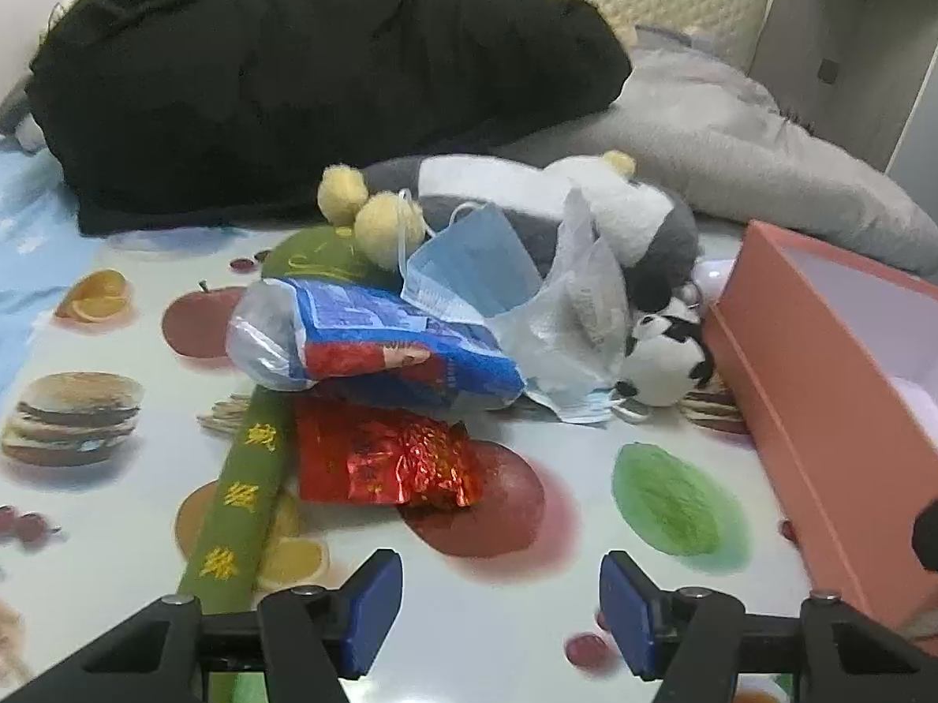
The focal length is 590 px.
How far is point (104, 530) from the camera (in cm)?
24.3
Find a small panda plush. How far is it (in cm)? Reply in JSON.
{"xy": [667, 363], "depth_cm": 38.0}
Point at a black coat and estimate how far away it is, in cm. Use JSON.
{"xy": [194, 92], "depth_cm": 41.5}
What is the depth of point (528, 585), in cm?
28.5
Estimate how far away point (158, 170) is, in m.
0.434
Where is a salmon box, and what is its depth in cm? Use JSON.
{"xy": [878, 395], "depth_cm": 28.8}
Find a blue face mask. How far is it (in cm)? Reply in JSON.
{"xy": [474, 271], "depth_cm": 35.9}
